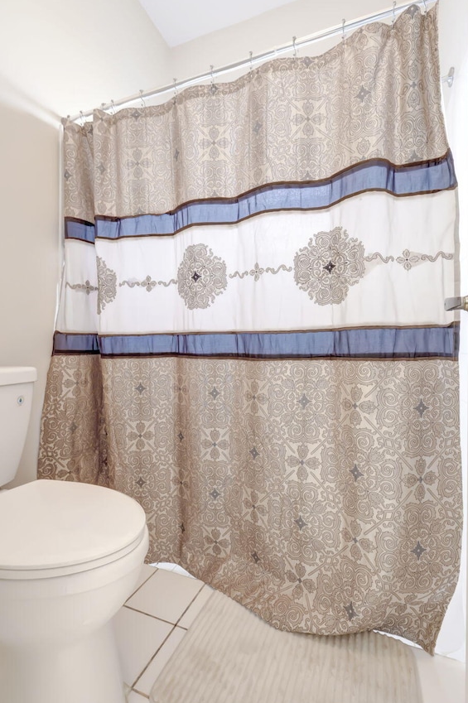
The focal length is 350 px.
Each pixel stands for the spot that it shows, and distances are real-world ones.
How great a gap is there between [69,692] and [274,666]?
1.69 feet

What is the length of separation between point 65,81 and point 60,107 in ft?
0.37

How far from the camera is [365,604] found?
1035mm

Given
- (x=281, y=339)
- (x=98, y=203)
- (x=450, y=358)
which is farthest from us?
(x=98, y=203)

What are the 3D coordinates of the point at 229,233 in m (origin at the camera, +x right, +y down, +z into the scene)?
(-0.02, -0.42, 1.23)

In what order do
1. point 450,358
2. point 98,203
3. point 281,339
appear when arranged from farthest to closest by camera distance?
1. point 98,203
2. point 281,339
3. point 450,358

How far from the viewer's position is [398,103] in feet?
3.20

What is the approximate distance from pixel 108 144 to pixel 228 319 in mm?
848

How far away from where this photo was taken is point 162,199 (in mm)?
1326

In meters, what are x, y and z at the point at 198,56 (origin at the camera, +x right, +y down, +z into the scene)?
(-0.20, -1.65, 1.92)

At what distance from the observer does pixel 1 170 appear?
117 cm

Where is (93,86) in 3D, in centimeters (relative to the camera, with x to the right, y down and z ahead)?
(-61, -115, 150)

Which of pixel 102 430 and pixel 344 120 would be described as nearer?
pixel 344 120

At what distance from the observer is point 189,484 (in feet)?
4.41

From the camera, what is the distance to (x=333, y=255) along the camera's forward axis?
1073 mm

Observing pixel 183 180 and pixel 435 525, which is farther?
pixel 183 180

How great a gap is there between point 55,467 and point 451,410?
1.38 metres

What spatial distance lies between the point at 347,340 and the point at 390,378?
16cm

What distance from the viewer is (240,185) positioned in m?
1.20

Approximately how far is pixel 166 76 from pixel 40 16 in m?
0.84

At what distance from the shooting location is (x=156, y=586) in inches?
50.1

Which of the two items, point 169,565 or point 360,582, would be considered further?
point 169,565

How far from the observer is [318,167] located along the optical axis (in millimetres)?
1096
